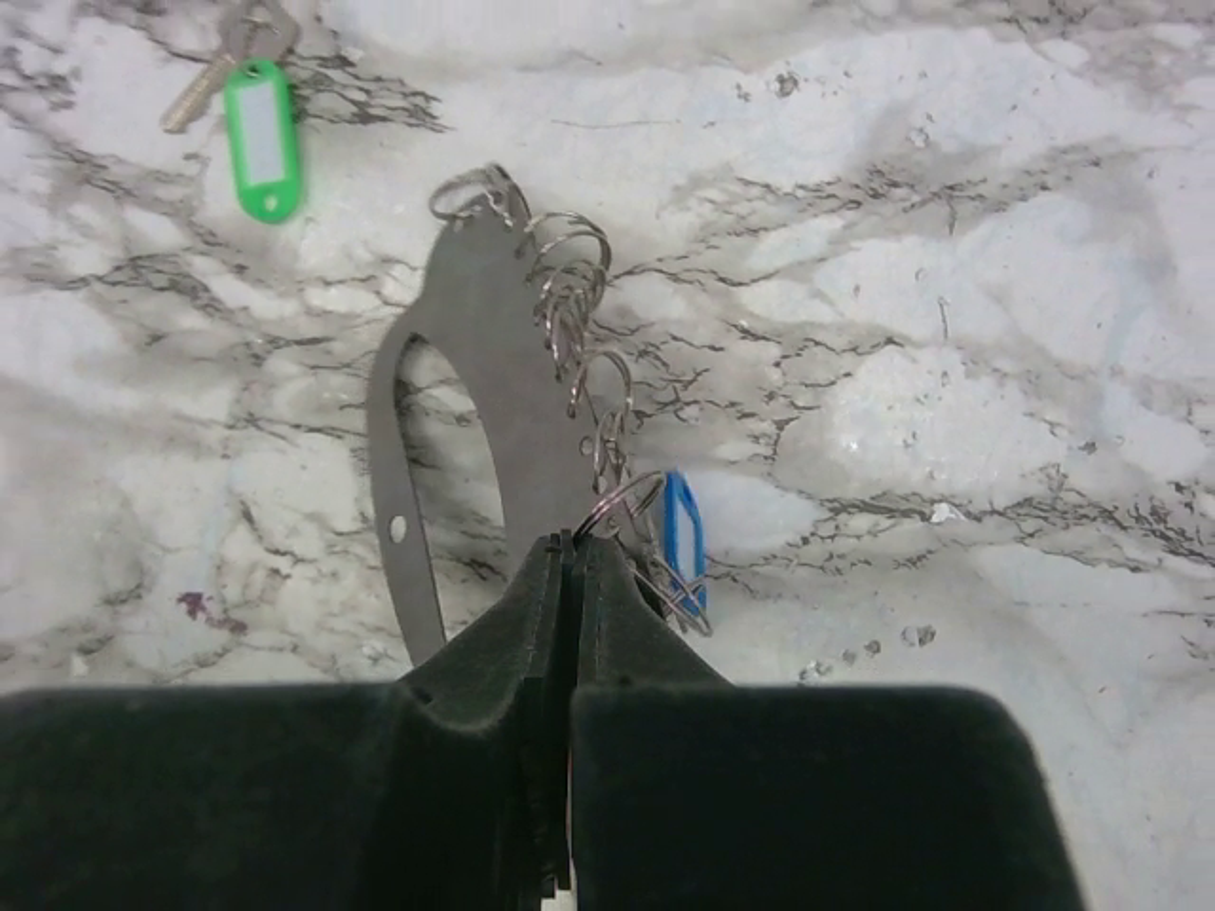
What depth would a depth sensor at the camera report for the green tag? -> Around 8.9 in.
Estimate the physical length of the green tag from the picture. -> It comes to about 1.9 in.
